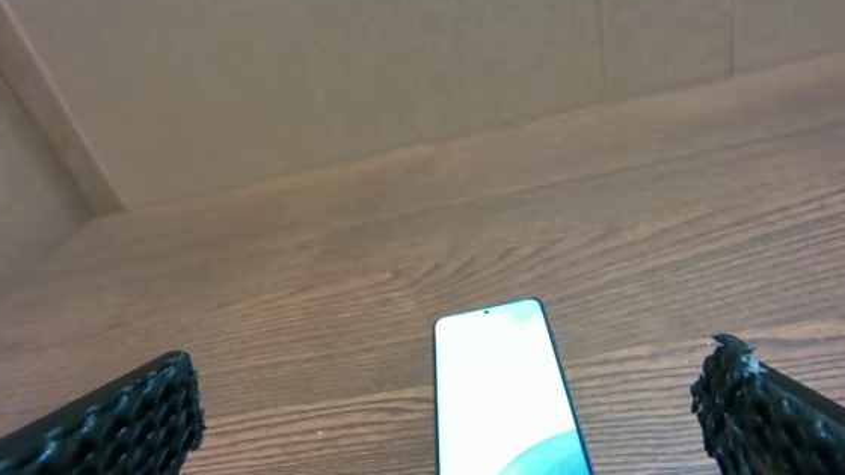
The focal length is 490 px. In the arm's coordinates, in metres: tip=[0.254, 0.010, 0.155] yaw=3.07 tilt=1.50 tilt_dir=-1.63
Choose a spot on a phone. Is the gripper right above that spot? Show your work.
Phone: pixel (510, 435)
Going straight down, the gripper lands: below the picture
Error right in the picture ≈ 0.005 m
Error up in the picture ≈ 0.092 m
Picture right, in the arm's axes = (cos(yaw), sin(yaw)) = (cos(3.07), sin(3.07)) = (-0.997, 0.072)
Picture up, in the arm's axes = (-sin(yaw), cos(yaw)) = (-0.072, -0.997)
Move = error right * picture right + error up * picture up = 0.005 * (-0.997, 0.072) + 0.092 * (-0.072, -0.997) = (-0.012, -0.091) m
Goal = tip + move = (0.254, 0.010) + (-0.012, -0.091) = (0.242, -0.081) m
Length of the move = sqrt((-0.012)^2 + (-0.091)^2) = 0.092 m
Lined up (within 0.02 m)? 0.092 >= 0.02, so no
